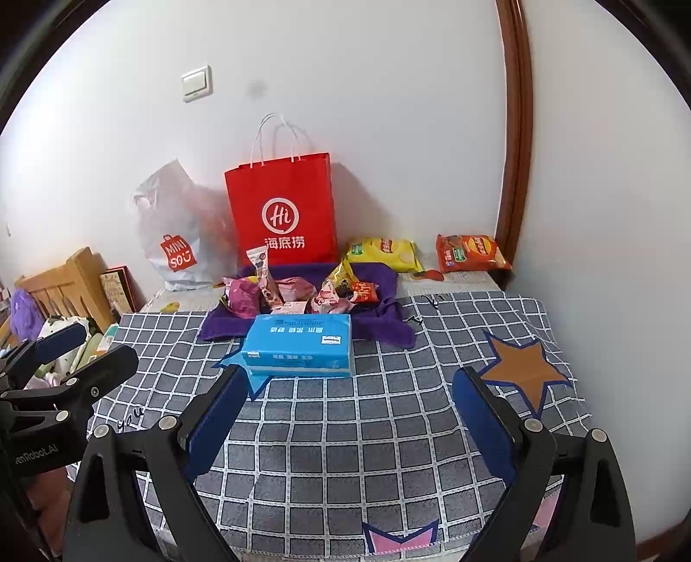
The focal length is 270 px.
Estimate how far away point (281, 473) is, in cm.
24.9
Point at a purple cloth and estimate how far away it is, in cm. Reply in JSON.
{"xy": [380, 323], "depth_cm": 42.3}
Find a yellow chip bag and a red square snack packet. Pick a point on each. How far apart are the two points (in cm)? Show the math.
Yellow chip bag: pixel (397, 254), depth ≈ 62.1 cm
Red square snack packet: pixel (457, 252), depth ≈ 62.0 cm
Difference in the image plane ≈ 15.5 cm
Depth difference = 62.1 − 62.0 = 0.1 cm
Straight-line distance = √(difference in the image plane² + depth difference²) = √(15.5² + 0.1²) = 15.5 cm
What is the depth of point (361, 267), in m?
0.590
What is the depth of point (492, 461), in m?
0.066
